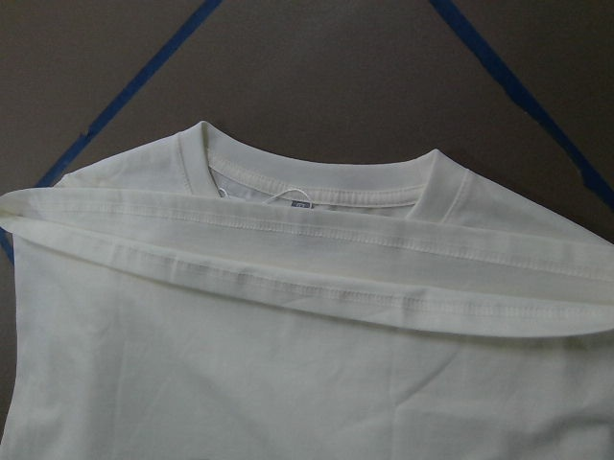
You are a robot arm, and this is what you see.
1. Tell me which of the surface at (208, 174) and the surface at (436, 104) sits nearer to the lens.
surface at (436, 104)
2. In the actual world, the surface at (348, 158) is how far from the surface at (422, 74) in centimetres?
7
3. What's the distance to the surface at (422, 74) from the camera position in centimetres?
28
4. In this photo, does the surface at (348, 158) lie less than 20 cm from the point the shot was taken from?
No
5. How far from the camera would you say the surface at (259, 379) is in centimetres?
32
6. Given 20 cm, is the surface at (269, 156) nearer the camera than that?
No
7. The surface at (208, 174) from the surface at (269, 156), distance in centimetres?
5
